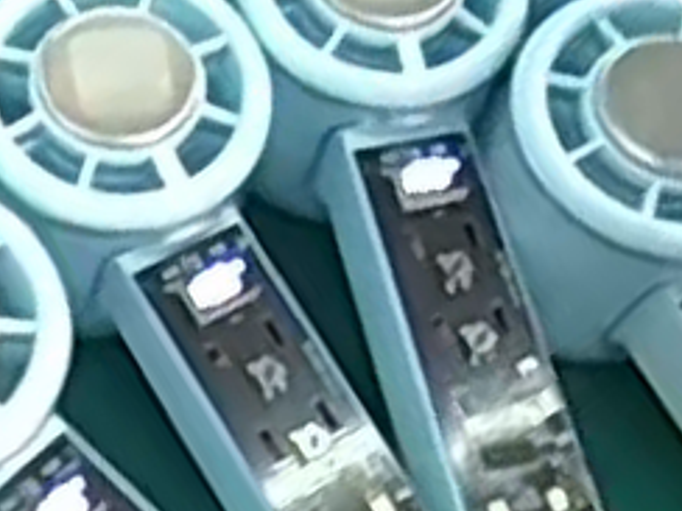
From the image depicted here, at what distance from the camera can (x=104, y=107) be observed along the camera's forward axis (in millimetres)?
322

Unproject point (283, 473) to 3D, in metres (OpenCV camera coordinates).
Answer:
(-0.010, 0.039, 0.318)

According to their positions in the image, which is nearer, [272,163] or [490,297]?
[490,297]

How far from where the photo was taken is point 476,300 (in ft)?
1.120

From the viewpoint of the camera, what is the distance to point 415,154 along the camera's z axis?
352mm

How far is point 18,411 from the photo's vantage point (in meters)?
0.297

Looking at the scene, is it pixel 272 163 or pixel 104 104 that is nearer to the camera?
pixel 104 104

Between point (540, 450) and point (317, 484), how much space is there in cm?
4.3

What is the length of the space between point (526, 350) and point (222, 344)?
58 mm

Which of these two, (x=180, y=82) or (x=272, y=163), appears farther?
(x=272, y=163)

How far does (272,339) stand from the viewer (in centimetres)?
32.6

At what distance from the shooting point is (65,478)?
304 mm

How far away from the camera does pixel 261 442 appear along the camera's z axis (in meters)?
0.320

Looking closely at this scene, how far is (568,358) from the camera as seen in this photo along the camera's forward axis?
37.6 centimetres

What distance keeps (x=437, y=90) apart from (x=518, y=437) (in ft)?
0.226

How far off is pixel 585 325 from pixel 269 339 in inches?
3.04

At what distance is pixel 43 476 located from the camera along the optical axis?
30.7 centimetres

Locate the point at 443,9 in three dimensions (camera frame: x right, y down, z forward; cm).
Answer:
(1.9, -4.7, 34.9)

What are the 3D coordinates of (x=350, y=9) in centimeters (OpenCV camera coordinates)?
(0.2, -4.7, 34.6)

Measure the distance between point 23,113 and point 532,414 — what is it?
0.109 metres

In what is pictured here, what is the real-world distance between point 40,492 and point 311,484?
4.8 cm
